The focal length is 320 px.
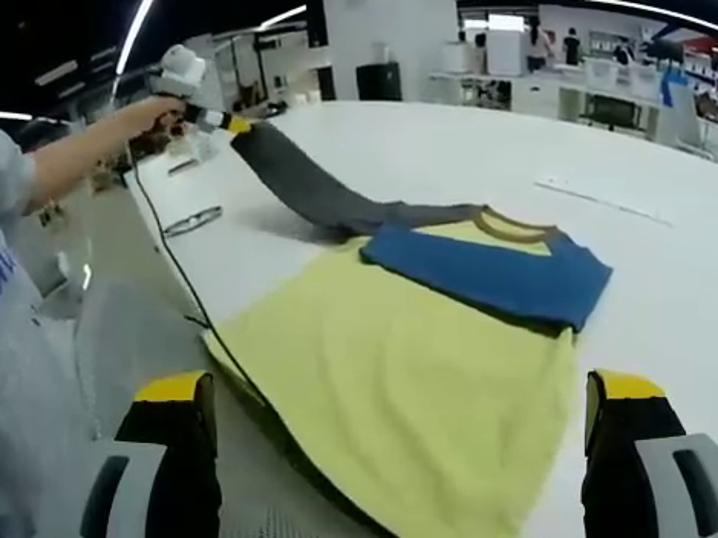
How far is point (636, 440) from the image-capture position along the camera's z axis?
0.167 feet

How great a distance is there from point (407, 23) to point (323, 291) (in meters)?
3.053

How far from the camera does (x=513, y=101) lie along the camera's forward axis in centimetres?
199.7

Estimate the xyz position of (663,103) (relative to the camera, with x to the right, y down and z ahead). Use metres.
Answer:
(2.058, -1.084, 1.237)

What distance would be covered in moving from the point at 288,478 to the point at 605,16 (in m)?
7.485

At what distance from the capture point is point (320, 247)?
48.4 cm

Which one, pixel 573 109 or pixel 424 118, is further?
pixel 573 109

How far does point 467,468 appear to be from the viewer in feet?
0.671

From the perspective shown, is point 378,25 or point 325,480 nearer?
point 325,480

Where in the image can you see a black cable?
[186,278]

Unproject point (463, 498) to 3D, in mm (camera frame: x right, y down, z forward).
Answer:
(68, 172, 185)

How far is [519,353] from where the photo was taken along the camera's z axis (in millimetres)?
276

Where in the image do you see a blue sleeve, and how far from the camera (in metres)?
(490, 273), 0.366 metres

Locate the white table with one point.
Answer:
[711, 311]

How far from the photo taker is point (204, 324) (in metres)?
0.387

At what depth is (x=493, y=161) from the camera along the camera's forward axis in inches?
25.67

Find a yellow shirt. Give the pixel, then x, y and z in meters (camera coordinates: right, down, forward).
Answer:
[420,387], at (0.052, 0.107, 0.274)

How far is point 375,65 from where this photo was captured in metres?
2.450

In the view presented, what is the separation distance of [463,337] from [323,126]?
1057 mm

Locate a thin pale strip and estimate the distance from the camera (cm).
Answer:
(600, 196), 46.8 cm

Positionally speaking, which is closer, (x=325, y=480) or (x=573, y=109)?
(x=325, y=480)

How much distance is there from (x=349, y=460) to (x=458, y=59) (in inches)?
109.69
